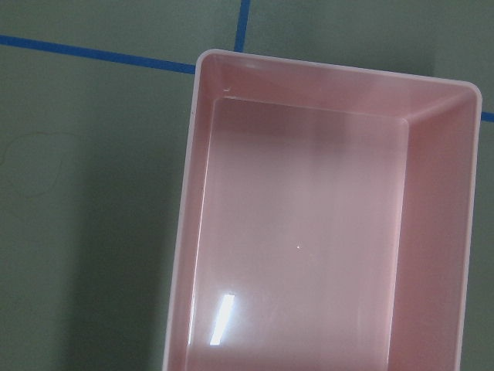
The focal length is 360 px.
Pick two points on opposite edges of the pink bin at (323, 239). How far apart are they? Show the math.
Actual size ≈ 24.3 cm
Opposite edges: (180, 209), (470, 235)
Size in the image = √((470 - 180)² + (235 - 209)²) = 291 px
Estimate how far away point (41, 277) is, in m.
0.376
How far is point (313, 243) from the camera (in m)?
0.390
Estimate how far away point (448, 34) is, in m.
0.410
